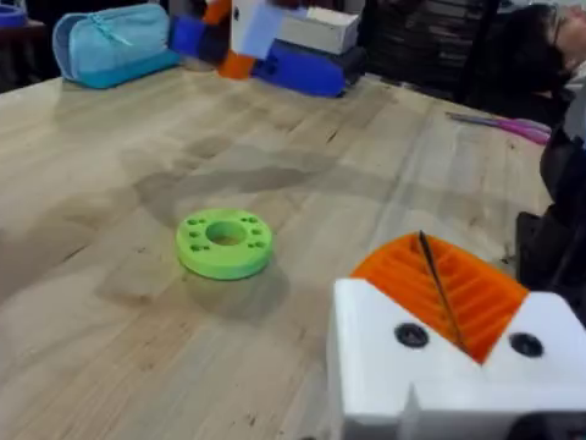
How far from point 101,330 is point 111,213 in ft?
0.493

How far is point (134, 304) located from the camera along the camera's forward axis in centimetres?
35.6

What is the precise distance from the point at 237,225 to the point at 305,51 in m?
0.523

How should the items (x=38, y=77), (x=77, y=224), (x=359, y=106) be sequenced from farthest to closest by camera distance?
(x=38, y=77)
(x=359, y=106)
(x=77, y=224)

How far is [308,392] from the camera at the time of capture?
312 mm

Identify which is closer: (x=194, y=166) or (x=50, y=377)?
(x=50, y=377)

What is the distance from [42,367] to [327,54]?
2.277 ft

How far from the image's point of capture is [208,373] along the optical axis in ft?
1.032

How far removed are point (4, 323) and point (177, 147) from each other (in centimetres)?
30.4

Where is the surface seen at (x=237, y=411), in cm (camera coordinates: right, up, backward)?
(-3.6, -12.6, -29.4)

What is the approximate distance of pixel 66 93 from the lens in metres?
0.657

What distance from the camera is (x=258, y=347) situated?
1.109ft

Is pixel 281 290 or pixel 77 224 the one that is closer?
pixel 281 290

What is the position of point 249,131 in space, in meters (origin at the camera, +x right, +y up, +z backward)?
(-0.062, 0.128, -0.647)

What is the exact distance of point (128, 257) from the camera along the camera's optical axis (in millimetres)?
399

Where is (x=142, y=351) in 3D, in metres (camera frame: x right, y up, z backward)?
(-0.107, -0.094, -0.322)

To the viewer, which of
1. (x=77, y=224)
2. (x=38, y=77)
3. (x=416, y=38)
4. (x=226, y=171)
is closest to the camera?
(x=77, y=224)

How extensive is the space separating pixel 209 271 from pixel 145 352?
87 mm

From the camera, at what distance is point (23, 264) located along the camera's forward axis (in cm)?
37.6

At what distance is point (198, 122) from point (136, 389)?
42.9 centimetres

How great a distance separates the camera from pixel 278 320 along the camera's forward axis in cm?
36.2

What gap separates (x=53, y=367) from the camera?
0.996 ft

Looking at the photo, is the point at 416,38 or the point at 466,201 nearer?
the point at 466,201
